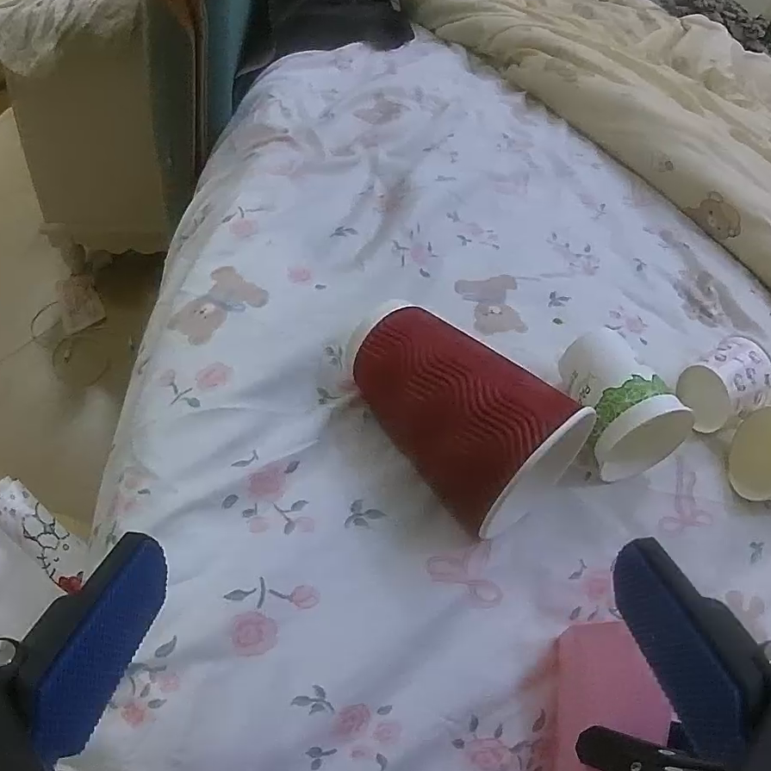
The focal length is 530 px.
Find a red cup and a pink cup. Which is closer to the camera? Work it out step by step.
Red cup: pixel (463, 422), depth: about 24.9 cm
Pink cup: pixel (601, 715), depth: about 20.0 cm
Compare the depths: 20.0 < 24.9
Answer: pink cup
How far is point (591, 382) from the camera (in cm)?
31.1
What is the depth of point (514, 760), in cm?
20.5
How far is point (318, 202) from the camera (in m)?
0.406
